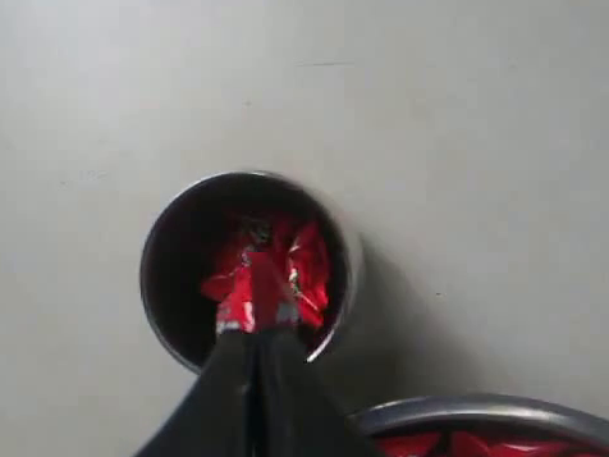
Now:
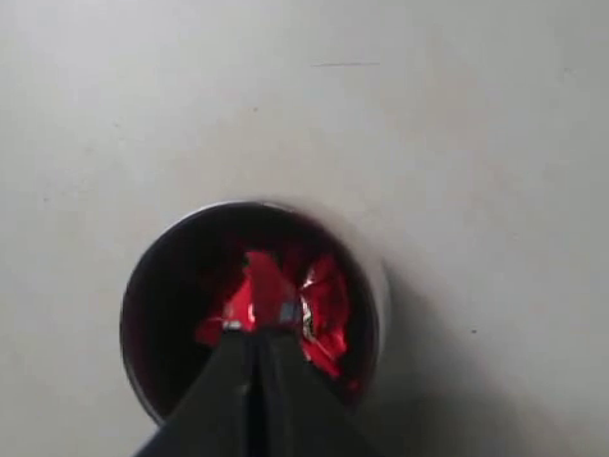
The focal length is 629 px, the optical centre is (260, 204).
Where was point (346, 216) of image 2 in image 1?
[328, 196]
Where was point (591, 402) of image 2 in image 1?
[539, 352]
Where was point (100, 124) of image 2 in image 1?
[111, 117]
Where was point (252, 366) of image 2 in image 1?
on the gripper
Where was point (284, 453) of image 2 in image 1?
on the gripper
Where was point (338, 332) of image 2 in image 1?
[320, 288]
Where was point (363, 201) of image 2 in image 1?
[344, 183]
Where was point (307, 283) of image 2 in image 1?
[294, 247]
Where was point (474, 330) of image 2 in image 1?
[439, 293]
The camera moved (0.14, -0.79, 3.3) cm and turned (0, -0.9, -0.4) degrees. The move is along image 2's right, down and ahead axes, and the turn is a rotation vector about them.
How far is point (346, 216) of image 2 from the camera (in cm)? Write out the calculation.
Match in image 1: (328, 196)
Lens distortion: small
Corrected for the turn = (328, 196) rotated by (0, 0.9, 0.4) degrees = (338, 196)
Parallax in y = 196 - 216 = -20 px
Pixels from centre = 196 - 204 = -8 px
Depth = (focal length × move down - pixels from centre × move ahead) / parallax = (629 × (-0.79) - (-8) × 3.3) / (-20) = (-496.91 - (-26.4)) / (-20) = -470.51 / (-20) = 23.5 cm
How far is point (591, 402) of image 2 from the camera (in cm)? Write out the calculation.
Match in image 1: (539, 352)
Lens distortion: small
Corrected for the turn = (539, 352) rotated by (0, 0.9, 0.4) degrees = (550, 355)
Parallax in y = 355 - 402 = -47 px
Pixels from centre = 355 - 204 = 151 px
Depth = (focal length × move down - pixels from centre × move ahead) / parallax = (629 × (-0.79) - 151 × 3.3) / (-47) = (-496.91 - 498.3) / (-47) = -995.21 / (-47) = 21.2 cm
